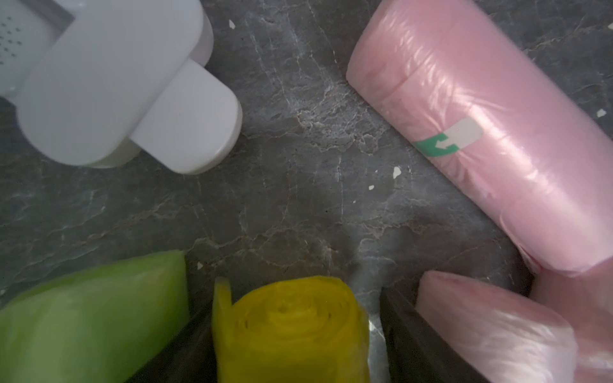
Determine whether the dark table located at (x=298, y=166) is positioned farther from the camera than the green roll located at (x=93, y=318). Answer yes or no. yes
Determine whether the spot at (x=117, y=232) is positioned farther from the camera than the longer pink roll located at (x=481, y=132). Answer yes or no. yes
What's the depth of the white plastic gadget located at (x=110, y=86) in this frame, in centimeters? roughly 7.8 cm
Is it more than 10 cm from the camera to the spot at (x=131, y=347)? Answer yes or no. no
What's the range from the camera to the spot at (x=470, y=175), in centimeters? roughly 9.2 cm
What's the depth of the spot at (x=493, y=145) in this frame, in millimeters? roughly 82 mm
